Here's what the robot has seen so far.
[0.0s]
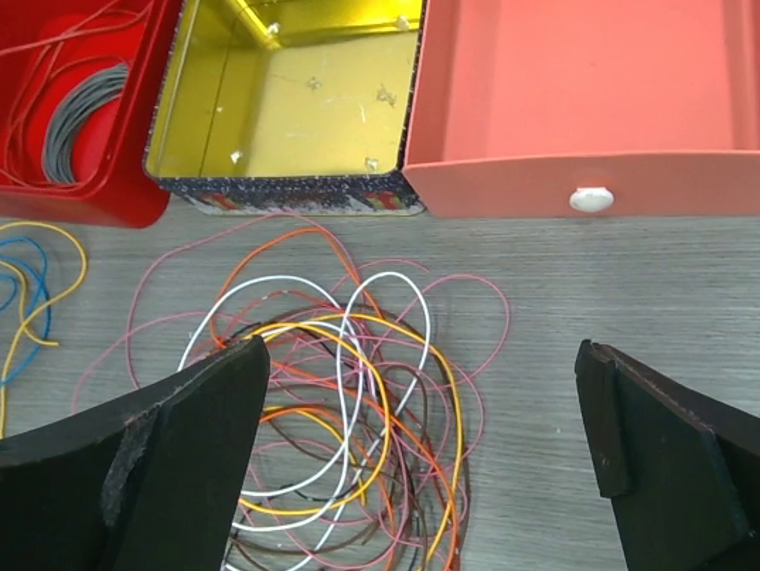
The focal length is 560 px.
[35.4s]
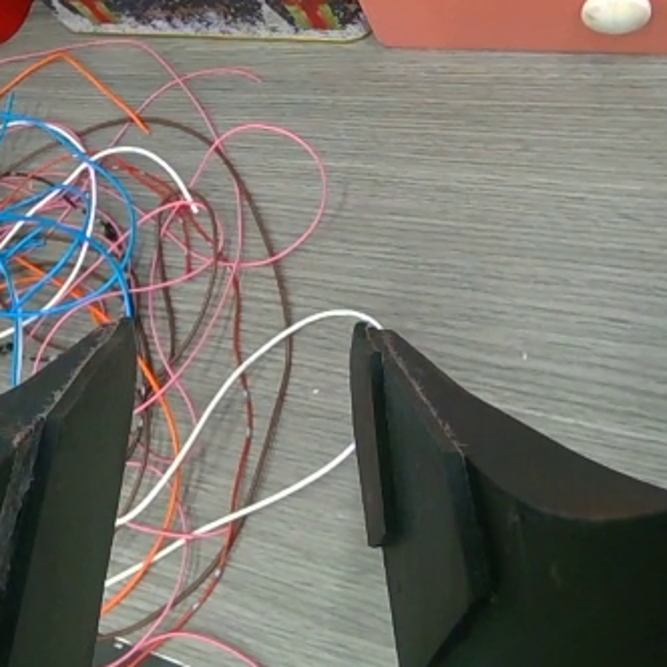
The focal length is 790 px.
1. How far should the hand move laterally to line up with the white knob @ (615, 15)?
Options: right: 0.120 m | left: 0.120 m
right: 0.120 m
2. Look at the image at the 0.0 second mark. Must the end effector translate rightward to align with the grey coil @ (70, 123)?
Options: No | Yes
No
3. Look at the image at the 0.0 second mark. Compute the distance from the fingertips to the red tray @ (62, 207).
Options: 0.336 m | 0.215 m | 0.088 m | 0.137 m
0.336 m
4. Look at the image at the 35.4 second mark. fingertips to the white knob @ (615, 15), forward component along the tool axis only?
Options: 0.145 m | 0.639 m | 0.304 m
0.145 m
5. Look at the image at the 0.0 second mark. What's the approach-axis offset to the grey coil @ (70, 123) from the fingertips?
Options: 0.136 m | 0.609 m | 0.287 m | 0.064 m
0.287 m
